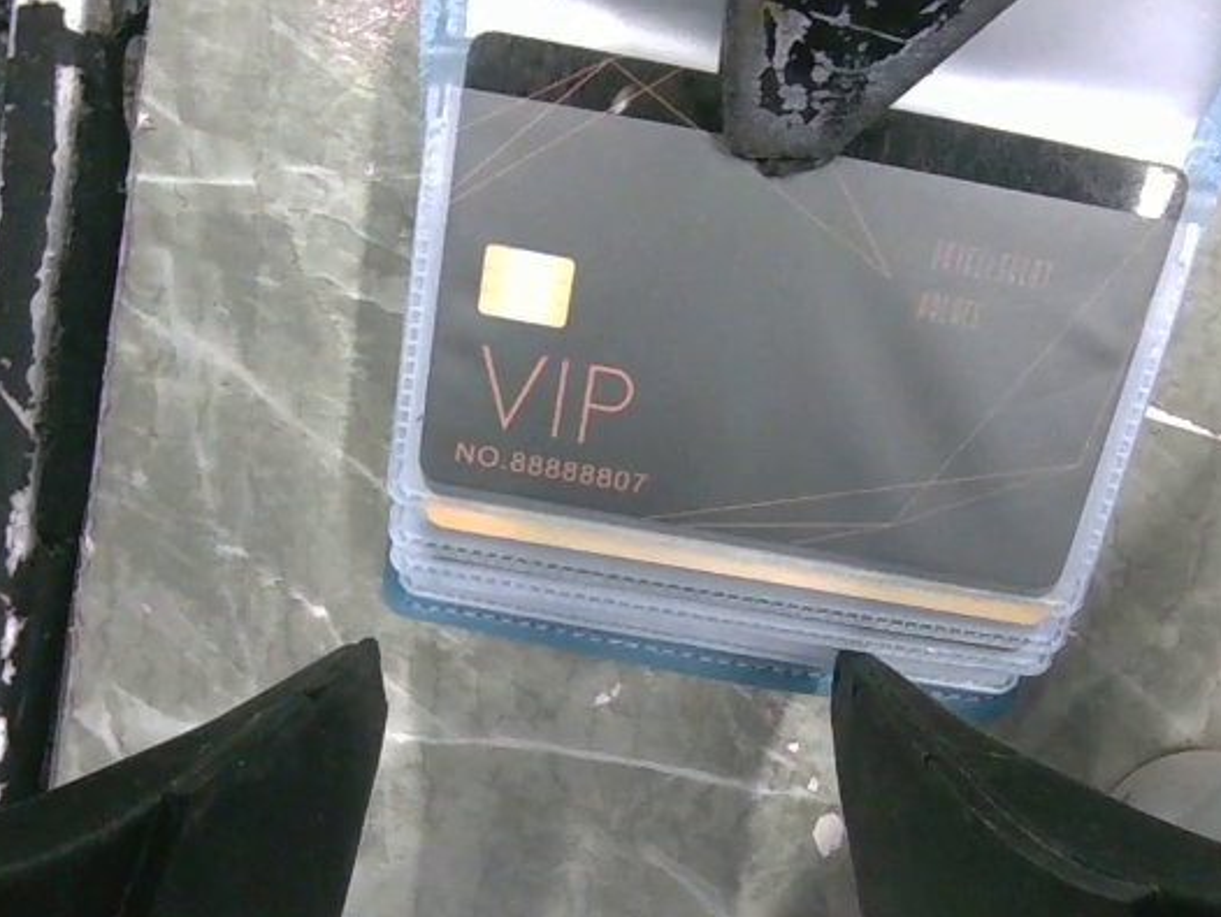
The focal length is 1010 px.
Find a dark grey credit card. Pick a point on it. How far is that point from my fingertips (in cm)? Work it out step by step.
Where the fingertips would meet: at (601, 670), depth ≈ 14.9 cm
Dark grey credit card: at (790, 363), depth ≈ 12.6 cm
Ahead = object depth - fingertip depth = 12.6 - 14.9 = -2.3 cm
Right of the fingertips ≈ 2.4 cm
Down from the fingertips ≈ -4.1 cm
Distance = √(ahead² + right² + down²) = √((-2.3)² + 2.4² + (-4.1)²) = 5.3 cm
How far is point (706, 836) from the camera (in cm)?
17.8
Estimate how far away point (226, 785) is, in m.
0.09
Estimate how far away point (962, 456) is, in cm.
12.9
